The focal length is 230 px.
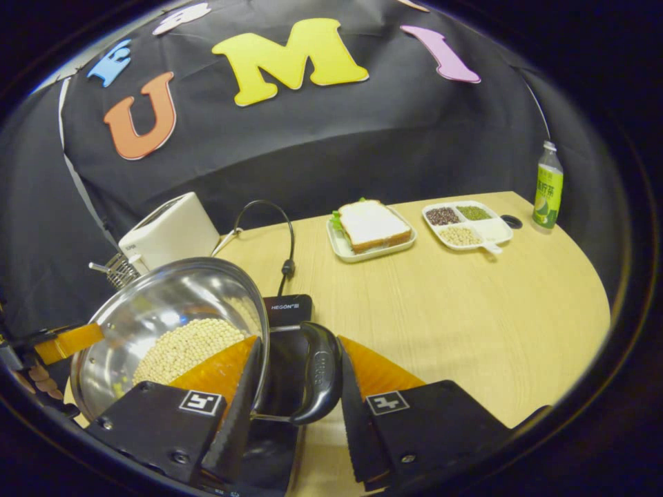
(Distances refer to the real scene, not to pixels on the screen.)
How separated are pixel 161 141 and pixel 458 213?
78.4 centimetres

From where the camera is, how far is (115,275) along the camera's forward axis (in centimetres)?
34.6

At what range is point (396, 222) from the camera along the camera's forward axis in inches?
14.97

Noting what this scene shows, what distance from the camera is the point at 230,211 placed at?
585 mm

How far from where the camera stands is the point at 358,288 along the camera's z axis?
1.024 ft

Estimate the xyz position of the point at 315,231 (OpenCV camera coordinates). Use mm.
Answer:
(-34, -41, 476)

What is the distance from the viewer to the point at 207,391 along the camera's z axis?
0.210ft

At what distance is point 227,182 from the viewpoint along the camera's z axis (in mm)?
540

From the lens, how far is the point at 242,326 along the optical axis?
19.1 centimetres

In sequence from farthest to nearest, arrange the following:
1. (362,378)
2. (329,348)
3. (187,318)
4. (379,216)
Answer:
(379,216)
(187,318)
(329,348)
(362,378)

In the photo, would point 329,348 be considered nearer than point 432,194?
Yes

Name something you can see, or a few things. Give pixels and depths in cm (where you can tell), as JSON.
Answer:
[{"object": "pot", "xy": [161, 310], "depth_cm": 20.1}, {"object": "green bottle", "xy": [547, 186]}, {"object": "cooktop", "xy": [289, 308], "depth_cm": 21.3}, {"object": "sandwich plate", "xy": [370, 231], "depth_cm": 37.1}]

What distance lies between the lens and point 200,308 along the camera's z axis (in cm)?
20.9

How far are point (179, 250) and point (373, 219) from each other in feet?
1.245

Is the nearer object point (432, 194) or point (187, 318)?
point (187, 318)

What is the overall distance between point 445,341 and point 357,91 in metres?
0.617

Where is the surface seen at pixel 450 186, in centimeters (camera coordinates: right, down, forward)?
(37.7, -21.4, 59.3)

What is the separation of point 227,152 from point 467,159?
0.700 m
